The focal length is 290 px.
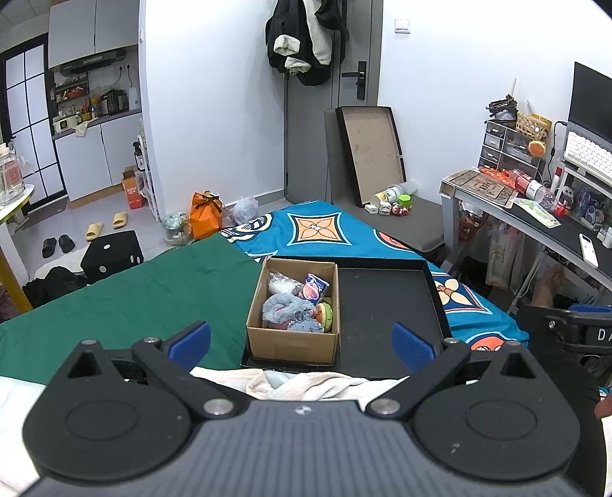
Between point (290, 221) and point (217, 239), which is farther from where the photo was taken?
point (290, 221)

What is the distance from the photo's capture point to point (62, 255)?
1.46 metres

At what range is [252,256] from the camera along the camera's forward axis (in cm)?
78.0

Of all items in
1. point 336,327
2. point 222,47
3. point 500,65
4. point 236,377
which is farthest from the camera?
point 222,47

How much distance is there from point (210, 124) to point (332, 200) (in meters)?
0.98

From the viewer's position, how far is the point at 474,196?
604 mm

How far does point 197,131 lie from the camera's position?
59.08 inches

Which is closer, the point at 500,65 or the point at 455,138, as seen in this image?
the point at 500,65

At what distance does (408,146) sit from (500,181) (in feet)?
1.82

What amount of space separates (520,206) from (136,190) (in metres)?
2.33

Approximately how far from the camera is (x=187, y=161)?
1560 millimetres

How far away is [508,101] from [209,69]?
149.9 centimetres

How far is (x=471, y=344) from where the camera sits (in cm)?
51.6

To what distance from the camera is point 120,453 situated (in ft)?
0.12

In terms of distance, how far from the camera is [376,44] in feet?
3.41

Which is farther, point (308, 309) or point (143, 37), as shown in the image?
point (143, 37)

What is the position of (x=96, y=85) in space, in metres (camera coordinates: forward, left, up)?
(1.920, 2.077, 1.723)

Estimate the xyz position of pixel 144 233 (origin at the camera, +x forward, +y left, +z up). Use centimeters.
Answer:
(169.5, 105.0, 14.1)

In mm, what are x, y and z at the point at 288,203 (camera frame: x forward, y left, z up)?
(2111, 92, 381)

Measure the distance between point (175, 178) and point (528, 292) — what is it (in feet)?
6.16

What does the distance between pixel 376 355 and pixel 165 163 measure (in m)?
1.55

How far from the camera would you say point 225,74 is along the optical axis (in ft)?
4.57

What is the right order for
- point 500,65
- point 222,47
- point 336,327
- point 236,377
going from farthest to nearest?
1. point 222,47
2. point 500,65
3. point 336,327
4. point 236,377
